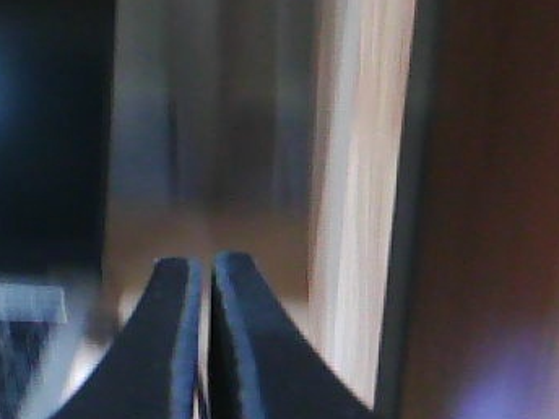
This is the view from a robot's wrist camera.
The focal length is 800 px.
nearest pick (the spot at (207, 380), the spot at (366, 56)) ... The spot at (207, 380).
the spot at (140, 249) to the spot at (368, 101) depth separation ... 274 mm.
depth of the spot at (268, 418) ... 79 mm.
the spot at (207, 380) ↔ the spot at (366, 56) distance ... 180 mm.
range the spot at (268, 418) to the spot at (140, 249) ... 484 mm.
lens-to-spot at (65, 207) distance ... 516 mm.
the spot at (65, 207) to the spot at (30, 234) straight line ... 29 mm.
depth reading for the spot at (30, 234) ... 517 mm.
